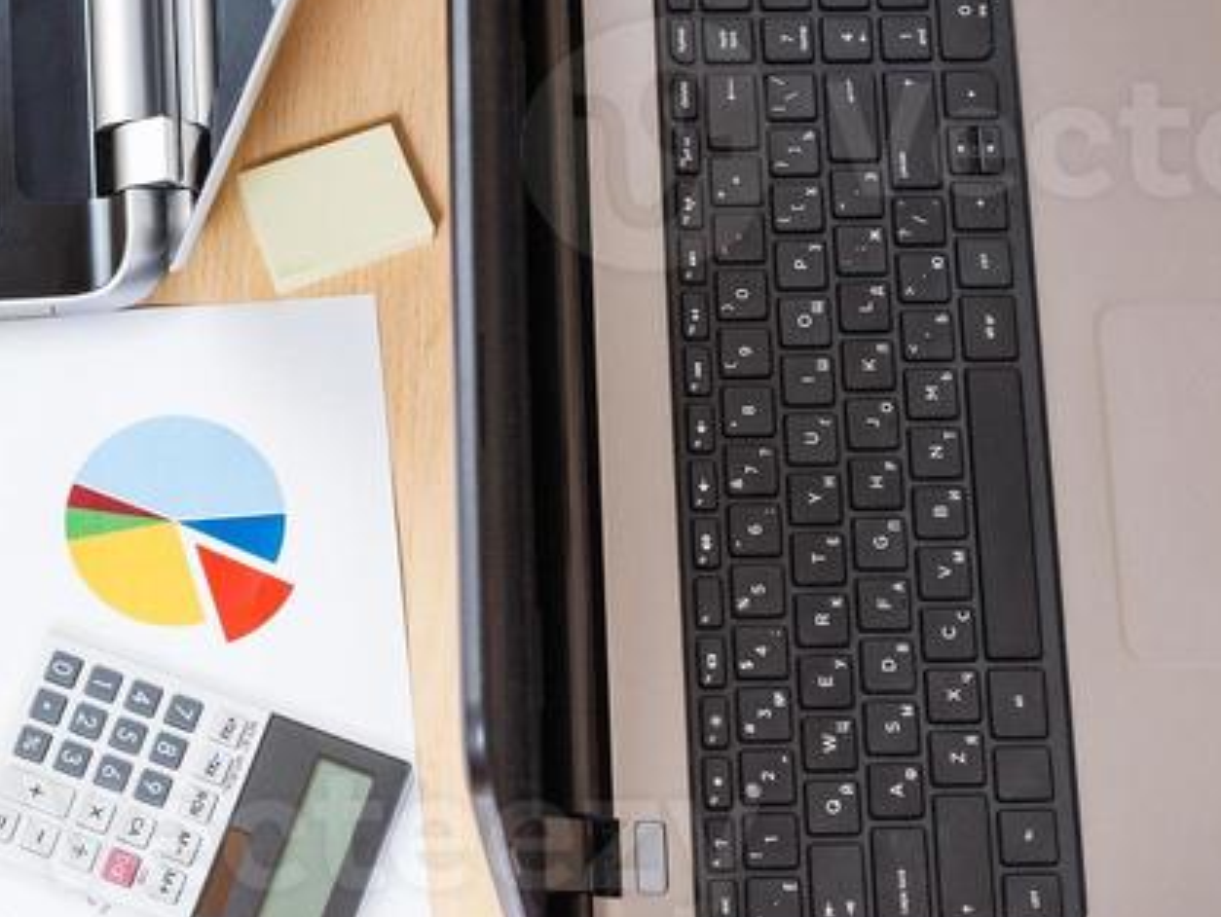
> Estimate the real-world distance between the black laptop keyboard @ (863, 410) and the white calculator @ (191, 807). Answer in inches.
~9.3 inches
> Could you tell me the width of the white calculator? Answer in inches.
~2.7 inches
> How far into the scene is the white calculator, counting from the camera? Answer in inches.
~39.9 inches
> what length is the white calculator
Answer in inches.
~4.6 inches
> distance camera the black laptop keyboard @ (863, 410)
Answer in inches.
~40.4 inches
